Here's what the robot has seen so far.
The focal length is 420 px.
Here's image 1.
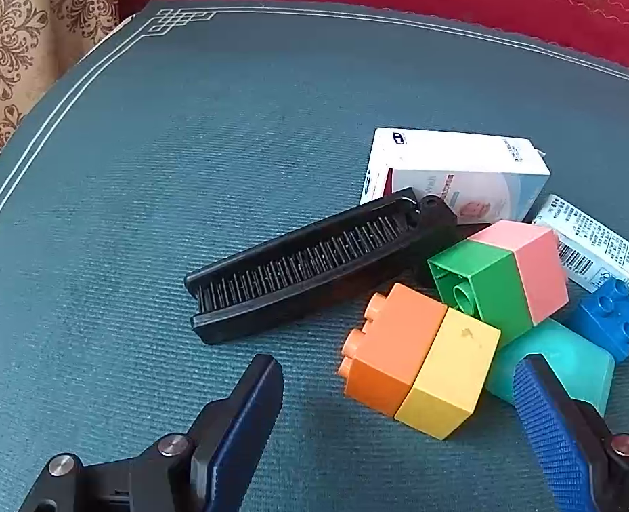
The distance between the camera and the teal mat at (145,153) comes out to 221 mm.
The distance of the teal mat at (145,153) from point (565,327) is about 229 mm.
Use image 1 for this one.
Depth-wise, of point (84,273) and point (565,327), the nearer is point (565,327).
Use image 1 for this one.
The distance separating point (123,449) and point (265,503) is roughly 51 mm.
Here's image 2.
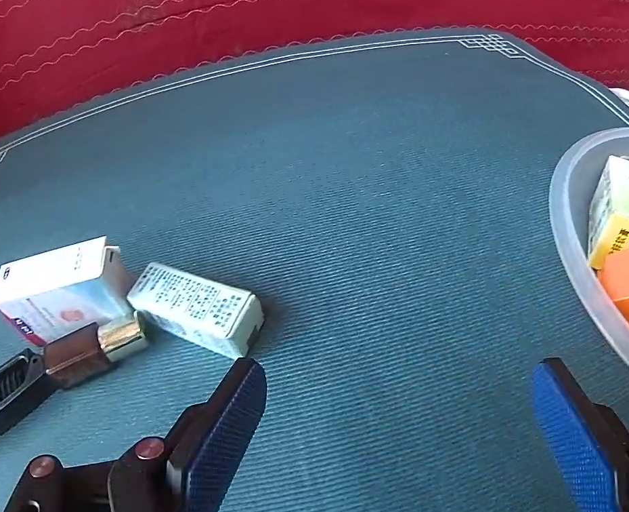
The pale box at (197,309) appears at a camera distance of 179 mm.
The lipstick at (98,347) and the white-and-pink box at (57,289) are 33 mm apart.
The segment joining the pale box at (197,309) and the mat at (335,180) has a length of 131 mm.
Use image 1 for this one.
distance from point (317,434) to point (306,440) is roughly 4 mm
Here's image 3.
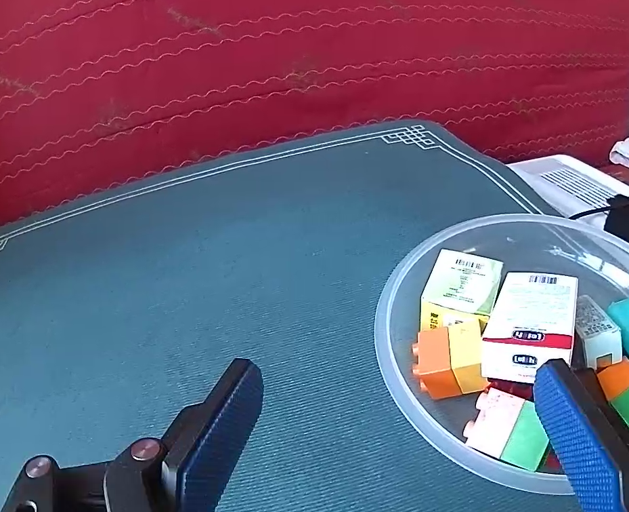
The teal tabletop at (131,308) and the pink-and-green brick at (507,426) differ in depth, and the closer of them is the pink-and-green brick.
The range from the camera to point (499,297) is 215 mm.
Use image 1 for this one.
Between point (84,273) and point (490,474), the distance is 181 mm.
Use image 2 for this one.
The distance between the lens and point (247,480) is 147 mm.
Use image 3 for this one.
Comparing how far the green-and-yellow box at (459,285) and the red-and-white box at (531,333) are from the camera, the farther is the green-and-yellow box.
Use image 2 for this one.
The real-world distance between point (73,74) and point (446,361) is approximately 571 mm.
